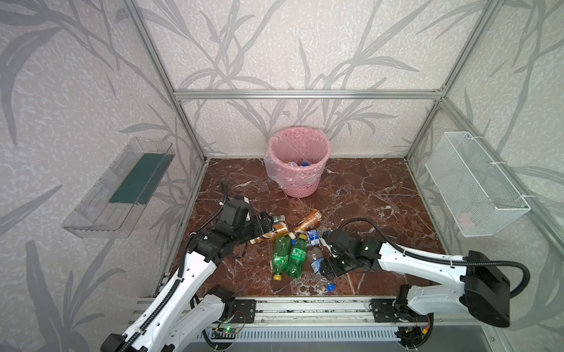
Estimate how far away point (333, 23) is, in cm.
78.6
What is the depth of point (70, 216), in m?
0.543
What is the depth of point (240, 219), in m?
0.572
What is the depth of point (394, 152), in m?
1.280
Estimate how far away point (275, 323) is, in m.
0.735
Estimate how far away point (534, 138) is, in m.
0.627
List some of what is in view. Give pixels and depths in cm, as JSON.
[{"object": "green Sprite bottle yellow cap", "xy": [298, 253], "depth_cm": 82.4}, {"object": "white wire mesh basket", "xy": [480, 204], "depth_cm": 78.1}, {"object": "horizontal aluminium frame bar", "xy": [177, 94], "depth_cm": 96.3}, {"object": "Nescafe brown bottle", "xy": [311, 220], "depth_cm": 92.7}]
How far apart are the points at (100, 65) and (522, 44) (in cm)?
126.7
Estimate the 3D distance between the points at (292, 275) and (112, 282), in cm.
56.9
